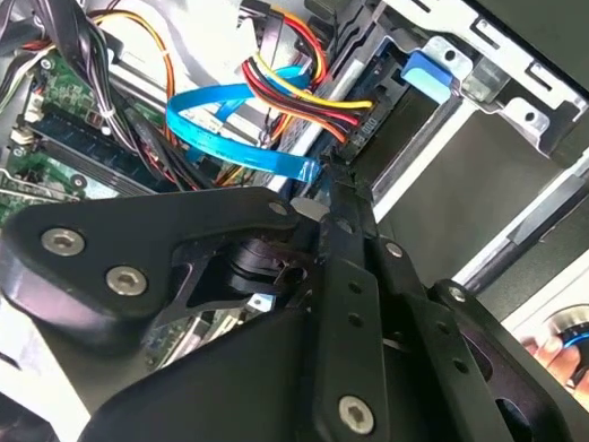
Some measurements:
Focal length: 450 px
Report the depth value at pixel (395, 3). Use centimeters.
Maybe 12.3 centimeters.
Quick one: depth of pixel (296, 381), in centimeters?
7.1 centimeters.
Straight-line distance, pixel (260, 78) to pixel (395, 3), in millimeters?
The distance is about 53 millimeters.
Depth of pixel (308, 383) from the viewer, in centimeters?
6.7 centimeters or so.
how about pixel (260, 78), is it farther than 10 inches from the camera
No
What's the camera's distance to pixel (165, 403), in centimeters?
6.0 centimeters or so.
